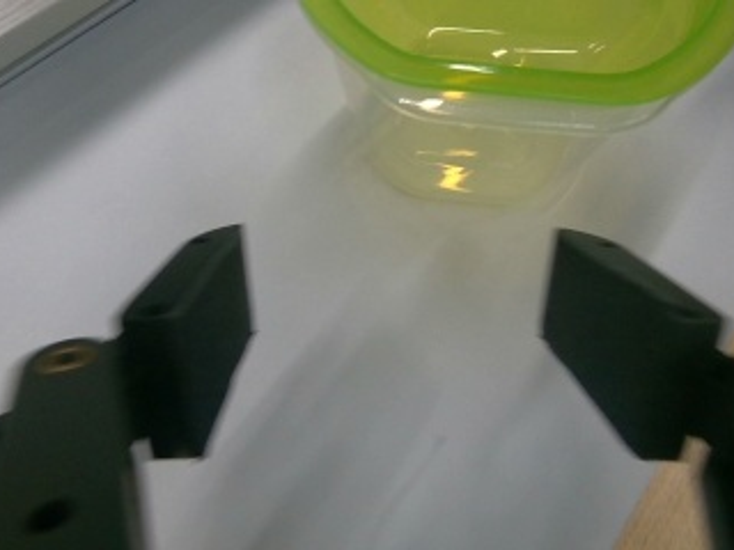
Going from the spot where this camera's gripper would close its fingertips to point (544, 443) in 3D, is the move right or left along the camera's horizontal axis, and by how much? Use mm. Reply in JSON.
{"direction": "right", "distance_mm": 36}

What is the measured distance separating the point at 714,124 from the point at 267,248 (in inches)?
6.36

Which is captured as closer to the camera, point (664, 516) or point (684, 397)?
point (684, 397)

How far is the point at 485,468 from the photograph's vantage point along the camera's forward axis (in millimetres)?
123

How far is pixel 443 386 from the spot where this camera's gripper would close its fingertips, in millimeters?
36

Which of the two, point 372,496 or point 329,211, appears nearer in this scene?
point 372,496

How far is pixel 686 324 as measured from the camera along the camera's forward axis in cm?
7.0

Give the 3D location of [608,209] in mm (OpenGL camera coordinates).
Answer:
(77, 21, -158)

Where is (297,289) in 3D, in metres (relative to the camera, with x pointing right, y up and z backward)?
(-0.020, -0.004, -0.145)

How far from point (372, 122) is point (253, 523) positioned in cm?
12.9

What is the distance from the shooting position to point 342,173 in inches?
6.44

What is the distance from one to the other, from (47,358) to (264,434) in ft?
0.217

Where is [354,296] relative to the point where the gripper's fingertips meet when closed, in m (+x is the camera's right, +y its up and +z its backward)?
(-0.013, -0.004, -0.032)

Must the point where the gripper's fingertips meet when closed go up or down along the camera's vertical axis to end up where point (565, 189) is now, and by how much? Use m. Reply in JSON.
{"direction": "up", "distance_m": 0.030}

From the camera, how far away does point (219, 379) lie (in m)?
0.086

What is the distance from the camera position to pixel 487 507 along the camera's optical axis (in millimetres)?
120

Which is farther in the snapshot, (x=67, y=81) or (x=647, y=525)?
(x=67, y=81)

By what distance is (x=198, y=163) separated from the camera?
16.5 cm

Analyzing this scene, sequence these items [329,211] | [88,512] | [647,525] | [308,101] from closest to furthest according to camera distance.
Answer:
[88,512] → [647,525] → [329,211] → [308,101]

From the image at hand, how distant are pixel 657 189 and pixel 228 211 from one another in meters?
0.139

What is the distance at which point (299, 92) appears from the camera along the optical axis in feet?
0.589

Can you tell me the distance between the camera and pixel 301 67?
18.5 centimetres

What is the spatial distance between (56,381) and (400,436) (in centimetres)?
8.3

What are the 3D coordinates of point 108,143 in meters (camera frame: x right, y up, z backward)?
(-0.088, 0.045, -0.169)

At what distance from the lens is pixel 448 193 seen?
16.0cm

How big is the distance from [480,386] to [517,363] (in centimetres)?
1.2

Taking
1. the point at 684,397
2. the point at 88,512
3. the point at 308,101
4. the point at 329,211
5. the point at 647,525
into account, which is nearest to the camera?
the point at 88,512
